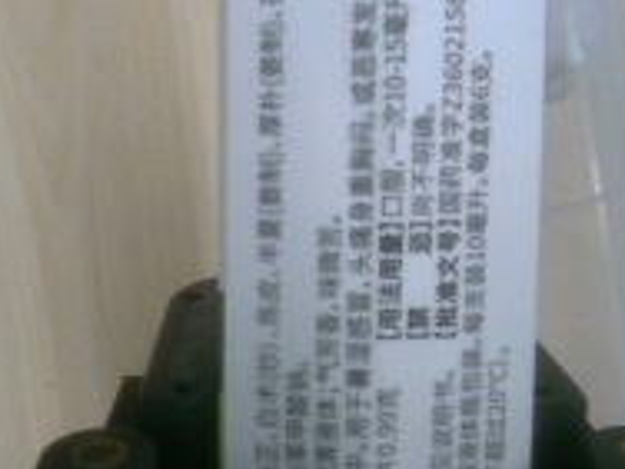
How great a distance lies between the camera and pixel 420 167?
0.231 feet

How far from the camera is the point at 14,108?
9.95 inches

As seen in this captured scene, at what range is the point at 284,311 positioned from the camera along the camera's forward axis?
6.9 cm

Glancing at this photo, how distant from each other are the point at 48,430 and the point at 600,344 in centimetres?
20.6

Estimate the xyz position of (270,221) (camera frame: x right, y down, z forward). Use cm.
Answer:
(-0.4, -0.1, 6.9)

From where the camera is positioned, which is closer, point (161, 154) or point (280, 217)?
point (280, 217)

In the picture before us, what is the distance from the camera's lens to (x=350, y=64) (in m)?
0.07

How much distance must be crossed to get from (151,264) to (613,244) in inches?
6.77

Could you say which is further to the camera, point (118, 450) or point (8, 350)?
point (8, 350)

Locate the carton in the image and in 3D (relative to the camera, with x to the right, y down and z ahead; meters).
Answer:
[387, 221], at (0.007, -0.001, 0.070)

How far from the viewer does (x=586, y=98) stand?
0.916ft

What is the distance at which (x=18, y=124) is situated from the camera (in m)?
0.25

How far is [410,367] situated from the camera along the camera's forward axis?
71 millimetres

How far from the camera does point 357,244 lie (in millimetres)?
70

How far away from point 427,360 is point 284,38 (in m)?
0.03

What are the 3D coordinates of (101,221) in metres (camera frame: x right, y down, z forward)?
(-0.076, -0.005, 0.255)

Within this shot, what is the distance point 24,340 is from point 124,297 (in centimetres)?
3.9

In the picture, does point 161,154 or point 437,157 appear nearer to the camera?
point 437,157
